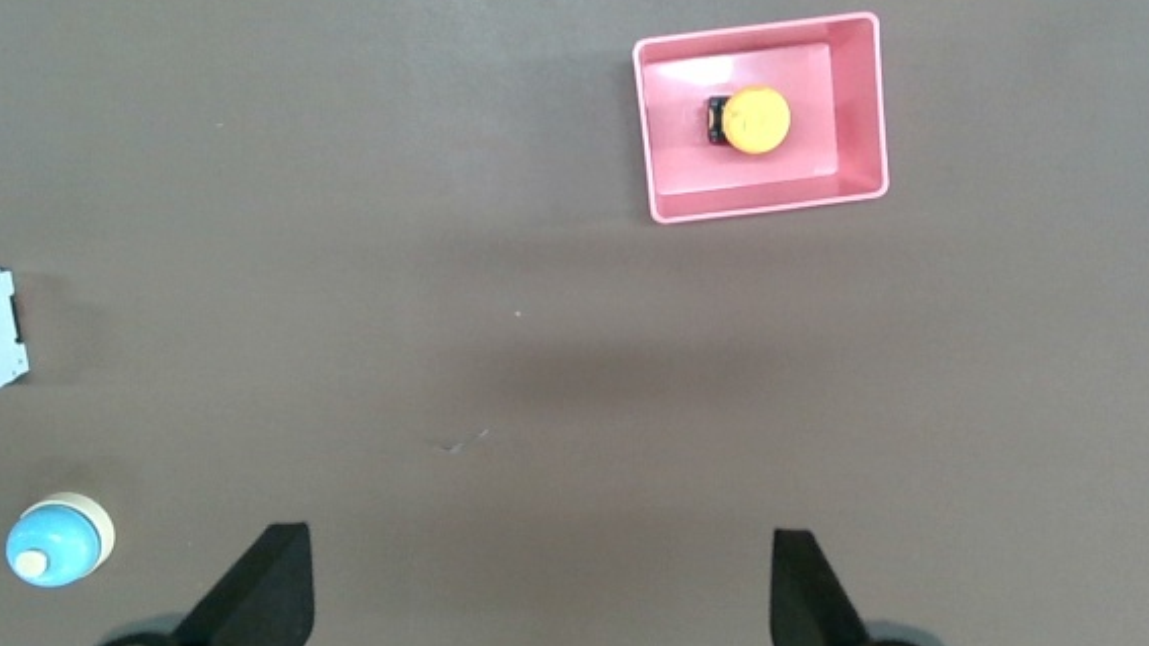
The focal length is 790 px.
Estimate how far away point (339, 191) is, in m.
0.536
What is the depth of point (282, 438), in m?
0.567
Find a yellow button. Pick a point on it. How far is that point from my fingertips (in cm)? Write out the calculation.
Where the fingertips would meet: pixel (549, 549), depth ≈ 16.4 cm
Yellow button: pixel (754, 114), depth ≈ 45.2 cm
Forward = object depth - fingertip depth = 45.2 - 16.4 = 28.8 cm
Right of the fingertips ≈ 9.9 cm
Down from the fingertips ≈ -14.6 cm
Straight-line distance = sqrt(forward^2 + right^2 + down^2) = sqrt(28.8^2 + 9.9^2 + (-14.6)^2) = 33.8 cm
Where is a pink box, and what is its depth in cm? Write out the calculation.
Location: (823, 59)
Edges: (643, 131), (881, 104)
Span in pixels = sqrt((881 - 643)^2 + (131 - 104)^2) = 240 px
Actual span ≈ 15.2 cm
Depth = focal length * actual span / span in pixels = 790 * 15.2 / 240 = 50.0 cm
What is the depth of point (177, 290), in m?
0.546
